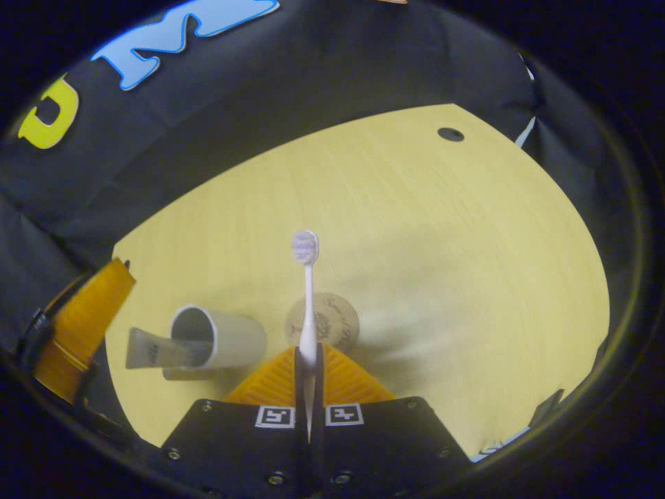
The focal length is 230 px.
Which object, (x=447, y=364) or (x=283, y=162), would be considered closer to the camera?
(x=447, y=364)

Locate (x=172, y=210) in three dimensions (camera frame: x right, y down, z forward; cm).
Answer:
(-44.3, -14.0, 52.1)

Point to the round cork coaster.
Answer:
(332, 319)

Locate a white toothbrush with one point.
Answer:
(307, 305)

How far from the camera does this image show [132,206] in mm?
496

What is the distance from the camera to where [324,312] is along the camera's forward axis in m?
0.274

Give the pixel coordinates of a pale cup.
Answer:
(224, 338)

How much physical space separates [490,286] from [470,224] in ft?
0.328

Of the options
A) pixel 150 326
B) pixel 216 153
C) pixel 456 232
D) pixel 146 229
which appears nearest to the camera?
pixel 456 232

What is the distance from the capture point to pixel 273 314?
28.7cm

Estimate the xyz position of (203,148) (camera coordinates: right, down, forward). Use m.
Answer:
(-0.284, -0.277, 0.421)

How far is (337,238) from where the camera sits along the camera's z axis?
1.068 feet

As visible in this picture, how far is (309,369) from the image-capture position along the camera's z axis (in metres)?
0.113

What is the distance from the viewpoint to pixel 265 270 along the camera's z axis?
0.331 m

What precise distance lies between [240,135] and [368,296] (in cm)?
45.6

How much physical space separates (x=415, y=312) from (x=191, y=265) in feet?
1.328

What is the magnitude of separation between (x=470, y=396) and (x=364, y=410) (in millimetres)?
220

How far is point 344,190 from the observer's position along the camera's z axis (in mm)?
367

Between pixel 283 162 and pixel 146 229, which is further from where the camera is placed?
pixel 146 229

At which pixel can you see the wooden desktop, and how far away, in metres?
(418, 229), 0.295 metres

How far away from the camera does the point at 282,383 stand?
0.086 meters

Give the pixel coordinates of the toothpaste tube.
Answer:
(158, 348)
